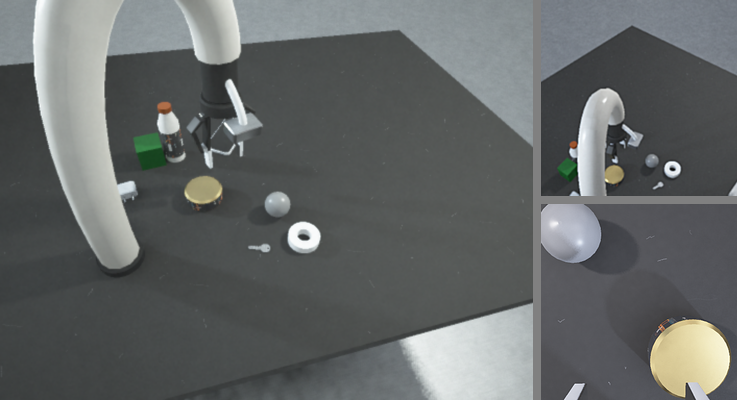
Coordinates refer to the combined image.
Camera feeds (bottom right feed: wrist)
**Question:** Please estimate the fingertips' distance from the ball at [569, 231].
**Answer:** 13.6 cm

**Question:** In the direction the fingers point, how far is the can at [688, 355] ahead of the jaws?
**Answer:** 6.4 cm

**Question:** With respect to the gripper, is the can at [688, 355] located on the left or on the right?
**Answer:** right

